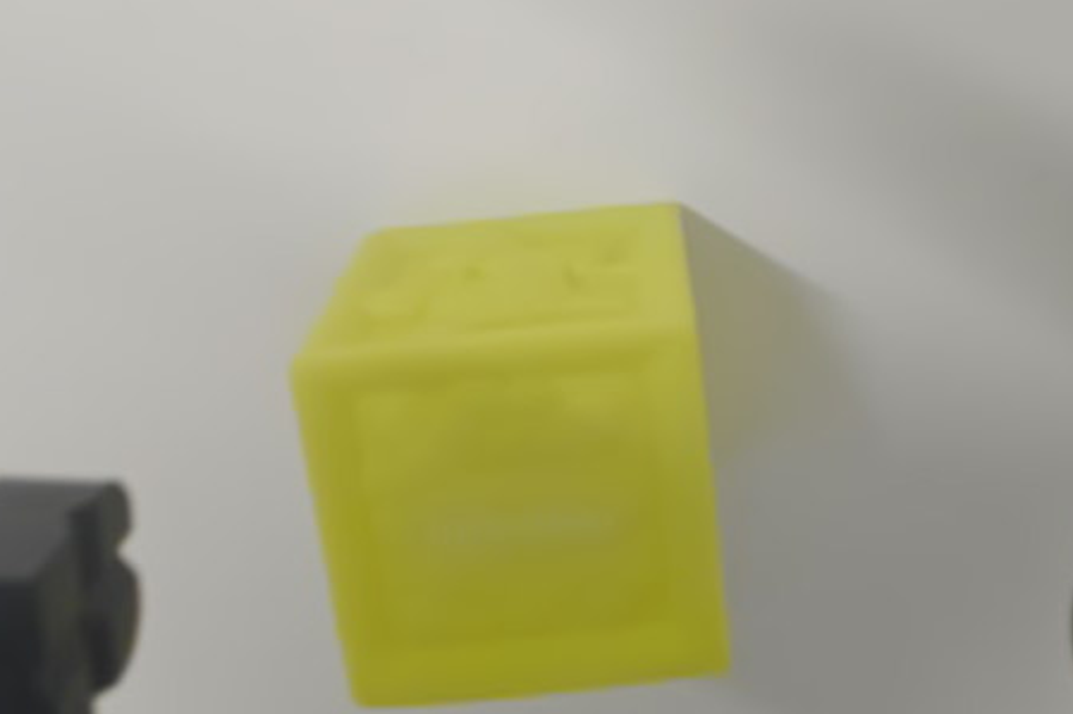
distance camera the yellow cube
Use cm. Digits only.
16
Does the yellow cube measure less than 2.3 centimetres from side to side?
no
